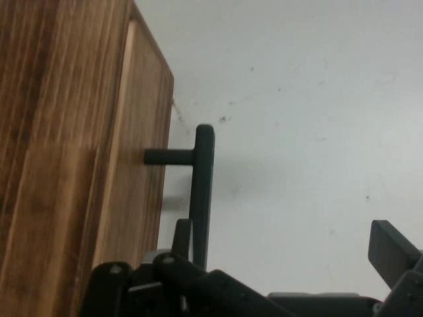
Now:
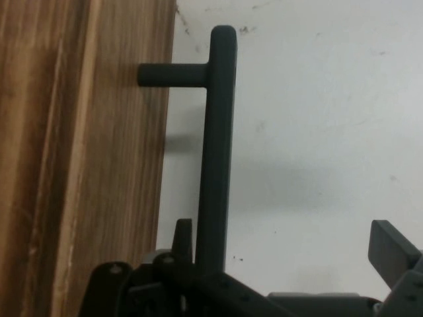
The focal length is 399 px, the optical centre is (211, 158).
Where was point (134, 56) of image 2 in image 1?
[142, 144]
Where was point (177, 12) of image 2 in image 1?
[173, 104]
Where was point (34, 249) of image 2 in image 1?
[77, 279]
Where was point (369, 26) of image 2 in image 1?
[312, 118]
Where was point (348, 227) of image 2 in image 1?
[299, 268]
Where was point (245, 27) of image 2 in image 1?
[224, 116]
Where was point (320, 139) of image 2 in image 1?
[278, 201]
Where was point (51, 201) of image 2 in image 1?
[88, 247]
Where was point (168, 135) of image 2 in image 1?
[164, 198]
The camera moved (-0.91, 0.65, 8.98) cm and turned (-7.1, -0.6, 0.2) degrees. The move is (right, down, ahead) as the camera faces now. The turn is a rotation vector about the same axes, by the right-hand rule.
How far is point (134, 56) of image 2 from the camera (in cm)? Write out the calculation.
Same point in image 1: (142, 144)
Lens distortion: small
With the camera's turn undone = (142, 144) rotated by (7.1, 0.6, -0.2) degrees = (145, 94)
Parallax in y = 94 − 56 = 38 px
Pixels from centre = 94 − 158 = -64 px
Depth = (focal length × move down − pixels from centre × move ahead) ÷ parallax = (399 × 0.65 − (-64) × 8.98) ÷ 38 = (259.35 − (-574.72)) ÷ 38 = 834.07 ÷ 38 = 21.9 cm
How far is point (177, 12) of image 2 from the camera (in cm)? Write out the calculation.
Same point in image 1: (173, 104)
Lens distortion: small
With the camera's turn undone = (173, 104) rotated by (7.1, 0.6, -0.2) degrees = (176, 53)
Parallax in y = 53 − 12 = 41 px
Pixels from centre = 53 − 158 = -105 px
Depth = (focal length × move down − pixels from centre × move ahead) ÷ parallax = (399 × 0.65 − (-105) × 8.98) ÷ 41 = (259.35 − (-942.9)) ÷ 41 = 1202.25 ÷ 41 = 29.3 cm
